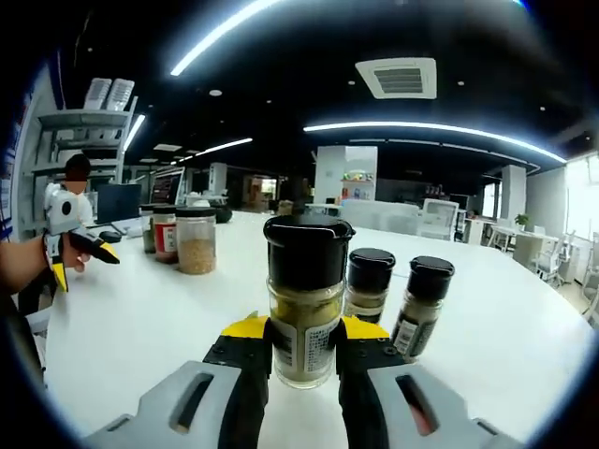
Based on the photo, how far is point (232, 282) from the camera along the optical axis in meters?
0.318

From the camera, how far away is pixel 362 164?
3941 millimetres

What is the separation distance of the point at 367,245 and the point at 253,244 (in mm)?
369

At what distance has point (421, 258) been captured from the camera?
14.0 centimetres

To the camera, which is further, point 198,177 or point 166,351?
point 198,177

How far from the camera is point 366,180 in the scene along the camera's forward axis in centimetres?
387.4

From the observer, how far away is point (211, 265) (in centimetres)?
34.3

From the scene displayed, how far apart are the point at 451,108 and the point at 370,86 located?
4.697 ft

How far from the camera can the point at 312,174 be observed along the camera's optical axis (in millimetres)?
5596

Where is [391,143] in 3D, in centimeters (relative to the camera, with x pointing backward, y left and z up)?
(-468.5, -239.6, 224.2)

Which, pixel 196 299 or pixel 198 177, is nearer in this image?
pixel 196 299

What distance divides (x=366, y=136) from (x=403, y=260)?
4895 mm

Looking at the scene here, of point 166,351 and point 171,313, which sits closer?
point 166,351

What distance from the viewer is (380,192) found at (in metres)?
4.942

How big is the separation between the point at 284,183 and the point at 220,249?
521.4 centimetres

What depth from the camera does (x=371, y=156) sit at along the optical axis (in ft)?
12.683

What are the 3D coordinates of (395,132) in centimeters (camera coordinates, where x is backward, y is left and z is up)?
(-394.5, -216.8, 221.2)
